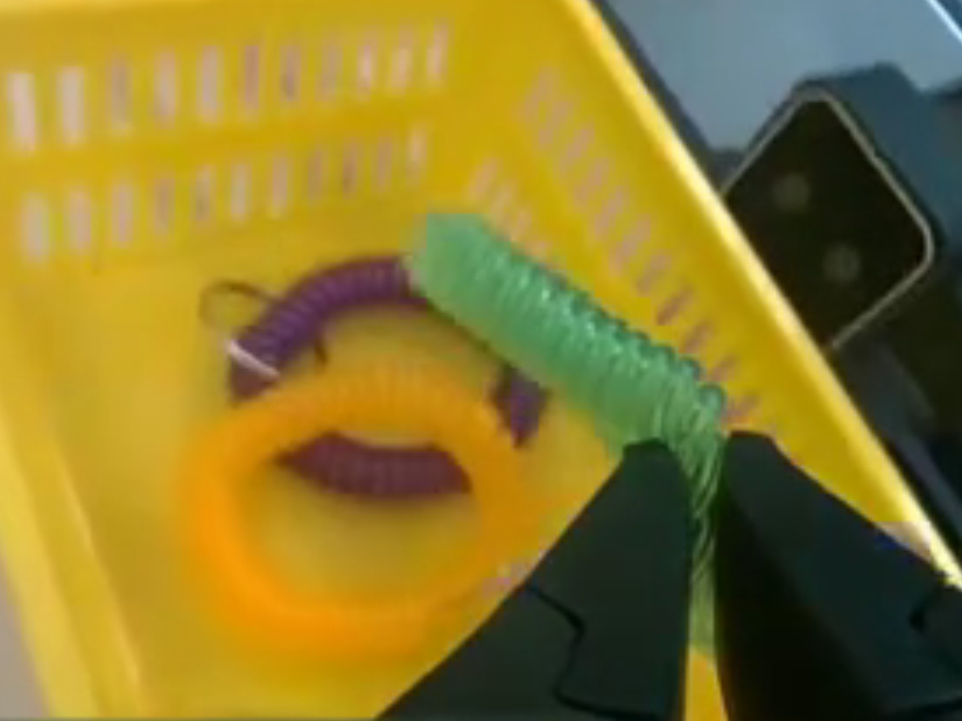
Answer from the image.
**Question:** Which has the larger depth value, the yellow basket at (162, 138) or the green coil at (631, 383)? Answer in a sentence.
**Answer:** It's the yellow basket.

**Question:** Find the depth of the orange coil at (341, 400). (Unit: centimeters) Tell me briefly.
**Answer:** Estimated at 18.5 cm.

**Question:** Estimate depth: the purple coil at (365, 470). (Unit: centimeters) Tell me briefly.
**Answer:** Depth: 18.8 cm.

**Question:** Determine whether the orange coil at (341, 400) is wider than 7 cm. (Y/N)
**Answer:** N

